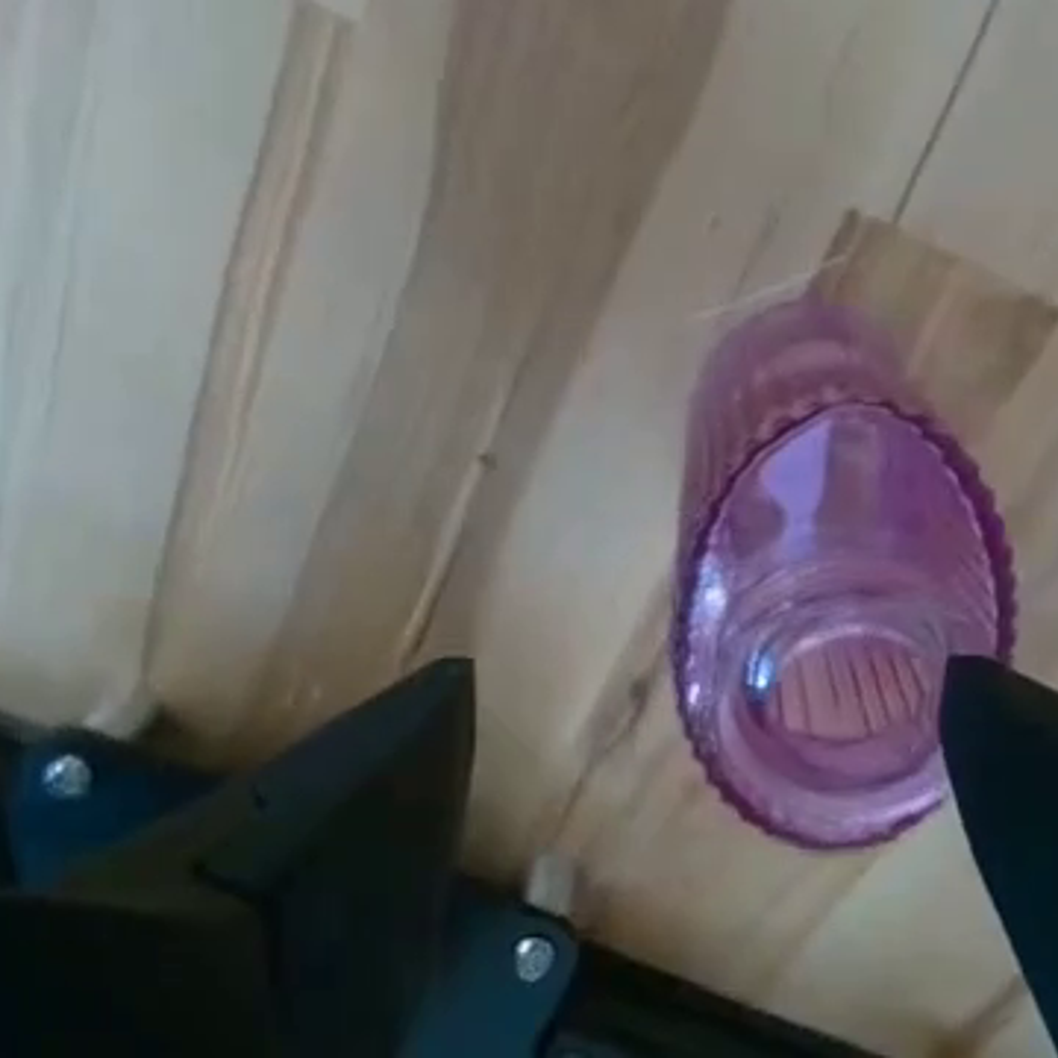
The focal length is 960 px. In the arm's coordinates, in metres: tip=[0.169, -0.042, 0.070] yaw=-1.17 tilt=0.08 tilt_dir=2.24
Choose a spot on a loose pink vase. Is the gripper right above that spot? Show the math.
Loose pink vase: at (844, 624)
Going straight down, the gripper lands at: (723, 658)
Offset right in the image: about 0.015 m
Offset up in the image: about 0.005 m
Image right, in the arm's axes = (cos(yaw), sin(yaw)) = (cos(-1.17), sin(-1.17)) = (0.390, -0.921)
Image up, in the arm's axes = (-sin(yaw), cos(yaw)) = (0.921, 0.390)
Move = offset right * image right + offset up * image up = 0.015 * (0.390, -0.921) + 0.005 * (0.921, 0.390) = (0.010, -0.012) m
Target = tip + move = (0.169, -0.042) + (0.010, -0.012) = (0.179, -0.054) m
Length of the move = sqrt(0.010^2 + (-0.012)^2) = 0.016 m
Lined up (within 0.02 m)? 0.016 < 0.02, so yes
